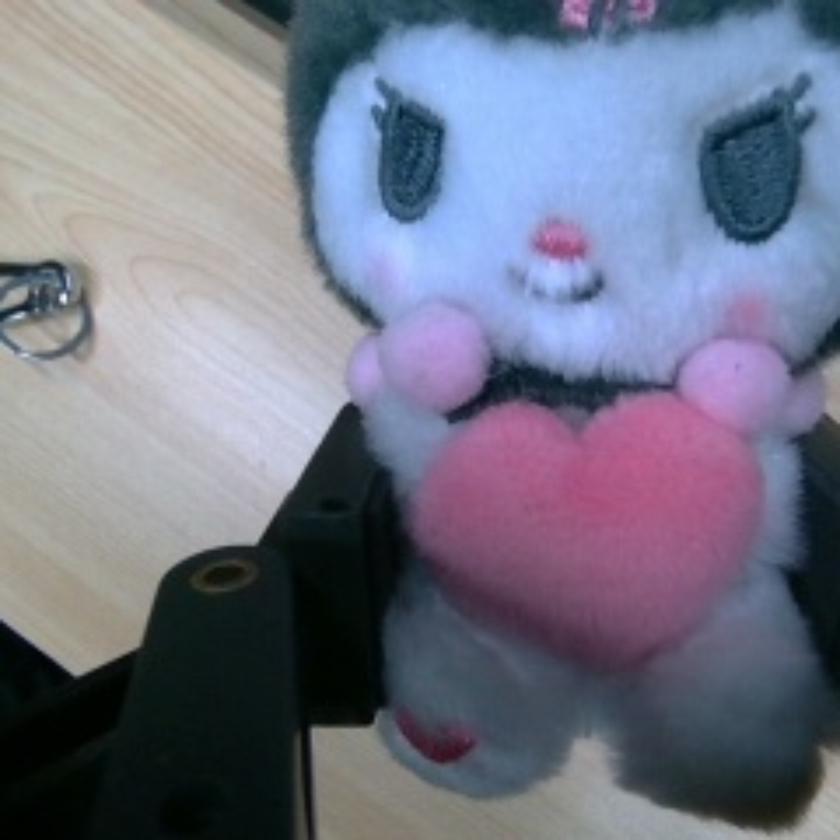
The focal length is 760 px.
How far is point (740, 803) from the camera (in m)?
0.076
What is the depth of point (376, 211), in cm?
7.3
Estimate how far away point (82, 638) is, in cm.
27.1
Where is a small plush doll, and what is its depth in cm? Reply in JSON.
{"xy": [642, 190], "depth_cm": 6.7}
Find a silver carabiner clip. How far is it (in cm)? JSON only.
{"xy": [12, 292], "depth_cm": 26.5}
